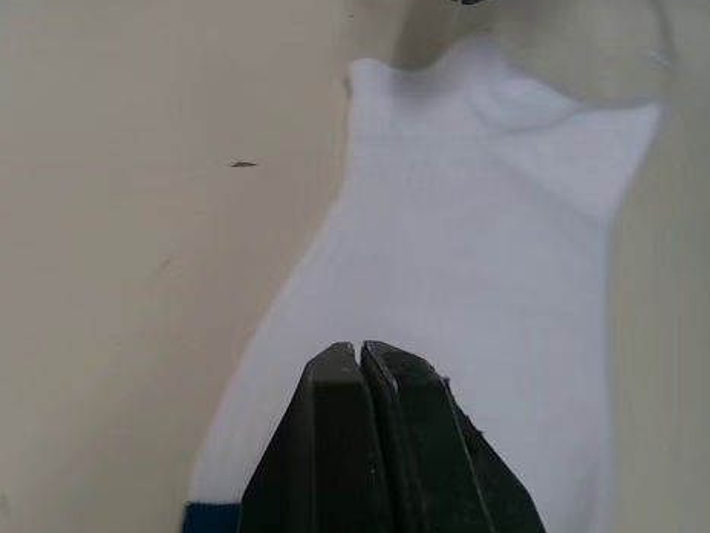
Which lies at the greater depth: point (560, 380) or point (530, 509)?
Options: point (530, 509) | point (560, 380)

point (560, 380)

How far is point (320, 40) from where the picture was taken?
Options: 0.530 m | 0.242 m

0.242 m

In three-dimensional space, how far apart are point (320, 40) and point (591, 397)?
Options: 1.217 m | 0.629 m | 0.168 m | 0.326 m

0.168 m

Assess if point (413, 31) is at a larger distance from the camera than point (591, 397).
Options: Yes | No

Yes

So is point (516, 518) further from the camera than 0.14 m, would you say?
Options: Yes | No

No

